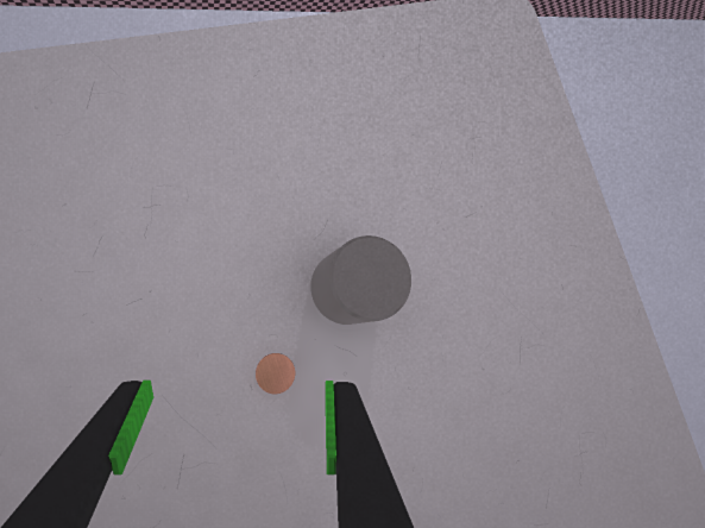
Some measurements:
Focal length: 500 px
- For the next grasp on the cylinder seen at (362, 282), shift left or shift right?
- Right.
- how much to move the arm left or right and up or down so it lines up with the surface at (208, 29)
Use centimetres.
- Left 3.3 cm / up 9.2 cm.
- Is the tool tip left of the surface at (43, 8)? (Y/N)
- N.
